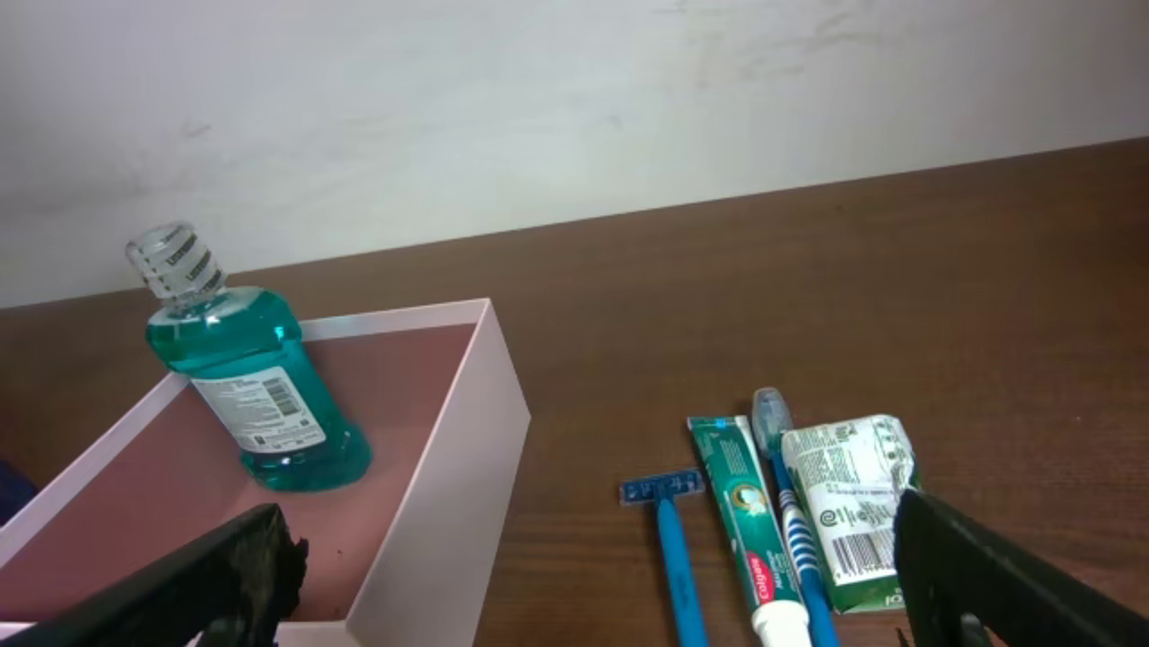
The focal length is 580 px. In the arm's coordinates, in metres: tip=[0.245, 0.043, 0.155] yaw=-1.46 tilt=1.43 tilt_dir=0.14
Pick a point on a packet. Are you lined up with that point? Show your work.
Packet: at (844, 504)
Spot straight below the gripper: below the image
Gap right in the image ≈ 0.088 m
Gap up in the image ≈ 0.102 m
Image right, in the arm's axes = (cos(yaw), sin(yaw)) = (cos(-1.46), sin(-1.46)) = (0.111, -0.994)
Image up, in the arm's axes = (-sin(yaw), cos(yaw)) = (0.994, 0.111)
Move = gap right * image right + gap up * image up = 0.088 * (0.111, -0.994) + 0.102 * (0.994, 0.111) = (0.111, -0.076) m
Goal = tip + move = (0.245, 0.043) + (0.111, -0.076) = (0.356, -0.033) m
Distance to move = sqrt(0.111^2 + (-0.076)^2) = 0.135 m
Lined up (within 0.02 m)? 0.135 >= 0.02, so no
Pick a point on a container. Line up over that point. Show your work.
Container: at (469, 469)
Spot straight below the gripper: below the image
Gap right in the image ≈ -0.073 m
Gap up in the image ≈ 0.131 m
Image right, in the arm's axes = (cos(yaw), sin(yaw)) = (cos(-1.46), sin(-1.46)) = (0.111, -0.994)
Image up, in the arm's axes = (-sin(yaw), cos(yaw)) = (0.994, 0.111)
Move = gap right * image right + gap up * image up = -0.073 * (0.111, -0.994) + 0.131 * (0.994, 0.111) = (0.122, 0.087) m
Goal = tip + move = (0.245, 0.043) + (0.122, 0.087) = (0.367, 0.130) m
Distance to move = sqrt(0.122^2 + 0.087^2) = 0.150 m
Lined up before the move (within 0.02 m)? 0.150 >= 0.02, so no
